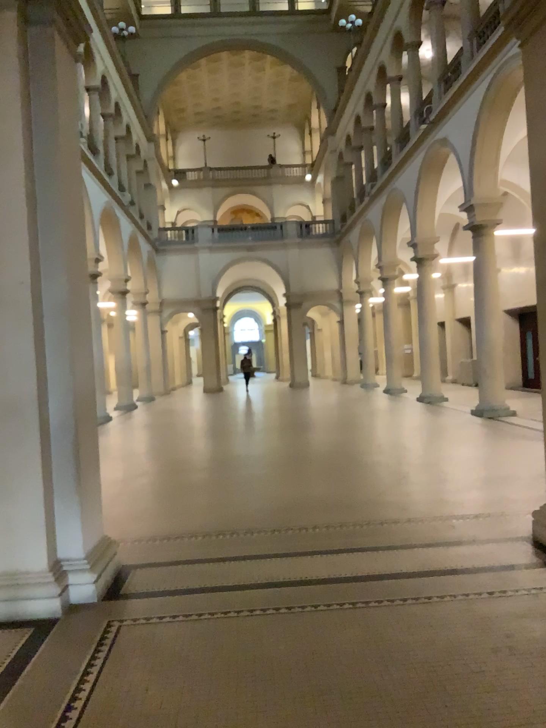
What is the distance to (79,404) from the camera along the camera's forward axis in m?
4.24

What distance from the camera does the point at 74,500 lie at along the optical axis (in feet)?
13.9

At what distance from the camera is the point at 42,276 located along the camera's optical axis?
4051 mm

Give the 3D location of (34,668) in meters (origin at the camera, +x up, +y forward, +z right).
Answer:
(-1.62, 3.15, -1.23)

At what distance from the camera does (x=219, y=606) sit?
12.5 ft

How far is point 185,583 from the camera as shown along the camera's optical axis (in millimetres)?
4227

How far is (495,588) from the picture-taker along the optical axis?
3902 mm

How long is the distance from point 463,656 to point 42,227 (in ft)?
11.7

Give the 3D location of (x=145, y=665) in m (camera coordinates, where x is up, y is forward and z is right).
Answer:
(-1.59, 3.14, -0.65)

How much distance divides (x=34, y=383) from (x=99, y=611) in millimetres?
1513

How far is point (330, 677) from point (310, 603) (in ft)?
2.84

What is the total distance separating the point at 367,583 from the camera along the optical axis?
161 inches

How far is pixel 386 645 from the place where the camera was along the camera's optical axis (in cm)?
321

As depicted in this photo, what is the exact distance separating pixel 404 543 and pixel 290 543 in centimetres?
92

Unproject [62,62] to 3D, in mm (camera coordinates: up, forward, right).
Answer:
(2047, 4250, -1459)

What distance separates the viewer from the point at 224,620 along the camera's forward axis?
362cm
